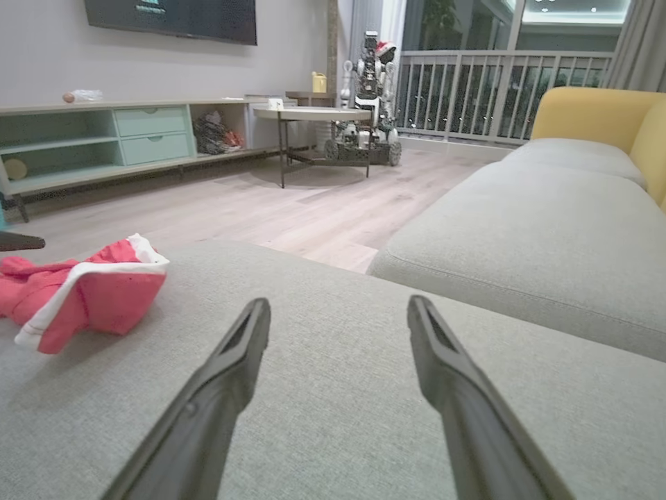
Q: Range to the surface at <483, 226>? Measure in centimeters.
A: 65.4 centimeters from the camera.
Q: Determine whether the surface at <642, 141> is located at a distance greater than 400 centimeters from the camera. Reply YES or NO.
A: NO
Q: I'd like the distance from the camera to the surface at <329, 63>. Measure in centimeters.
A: It's about 347.1 centimeters away.
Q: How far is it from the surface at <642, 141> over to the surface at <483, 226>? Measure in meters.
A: My estimate is 1.935 meters.
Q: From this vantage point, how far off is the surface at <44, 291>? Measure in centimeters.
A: Approximately 33.7 centimeters.
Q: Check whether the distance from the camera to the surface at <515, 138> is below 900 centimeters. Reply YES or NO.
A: YES
